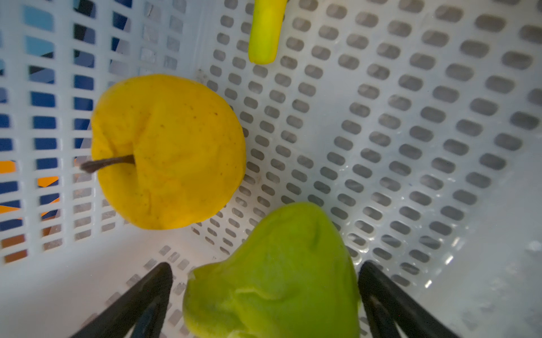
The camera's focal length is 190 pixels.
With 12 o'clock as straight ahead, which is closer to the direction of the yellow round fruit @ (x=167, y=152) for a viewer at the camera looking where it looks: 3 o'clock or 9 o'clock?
9 o'clock
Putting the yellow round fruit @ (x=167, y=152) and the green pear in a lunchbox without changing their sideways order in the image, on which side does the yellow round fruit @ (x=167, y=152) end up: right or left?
left
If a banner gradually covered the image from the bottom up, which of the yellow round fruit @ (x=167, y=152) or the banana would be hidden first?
the yellow round fruit
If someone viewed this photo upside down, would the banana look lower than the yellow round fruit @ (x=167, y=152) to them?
yes
